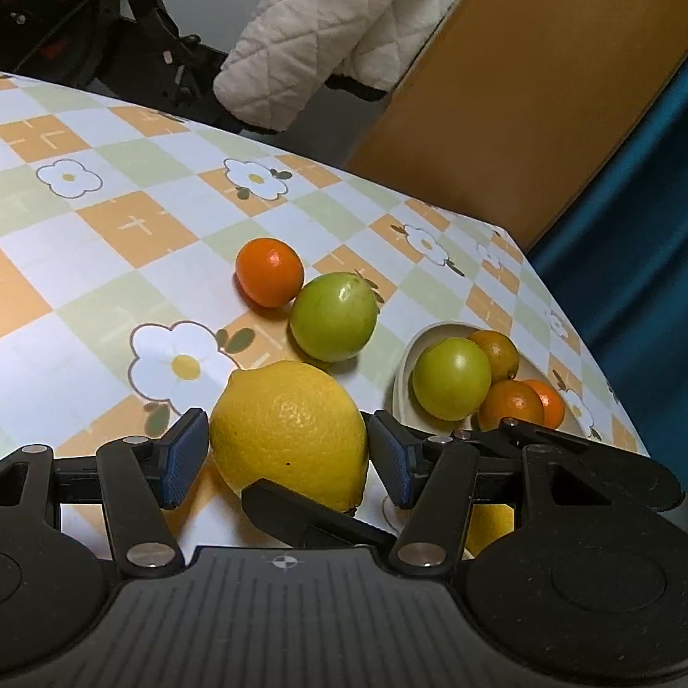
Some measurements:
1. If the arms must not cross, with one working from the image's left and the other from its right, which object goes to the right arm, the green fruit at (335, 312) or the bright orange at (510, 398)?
The bright orange
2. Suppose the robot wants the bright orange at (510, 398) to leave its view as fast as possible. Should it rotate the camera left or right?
Left
